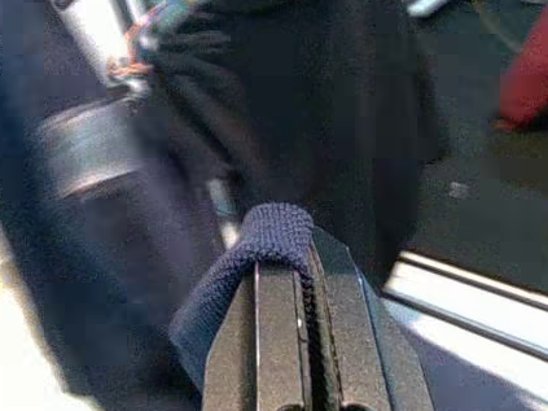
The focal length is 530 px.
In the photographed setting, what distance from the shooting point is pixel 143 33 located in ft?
2.085

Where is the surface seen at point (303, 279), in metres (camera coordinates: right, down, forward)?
(0.005, 0.012, 0.086)

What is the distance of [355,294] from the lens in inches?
3.27

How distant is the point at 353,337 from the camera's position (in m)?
0.076

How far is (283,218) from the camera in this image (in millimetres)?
95

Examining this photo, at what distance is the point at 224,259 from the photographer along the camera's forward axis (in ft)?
0.303

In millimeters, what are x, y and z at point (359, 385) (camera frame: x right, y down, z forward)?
(11, 23, 70)

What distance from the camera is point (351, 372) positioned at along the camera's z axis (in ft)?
0.235

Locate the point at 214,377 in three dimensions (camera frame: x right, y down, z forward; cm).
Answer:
(-0.8, 2.4, 7.3)

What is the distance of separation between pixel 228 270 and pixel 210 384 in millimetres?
23

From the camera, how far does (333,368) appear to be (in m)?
0.073

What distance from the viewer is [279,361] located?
0.072 m

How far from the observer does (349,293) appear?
0.083 meters

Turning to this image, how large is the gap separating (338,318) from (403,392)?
1.3 centimetres
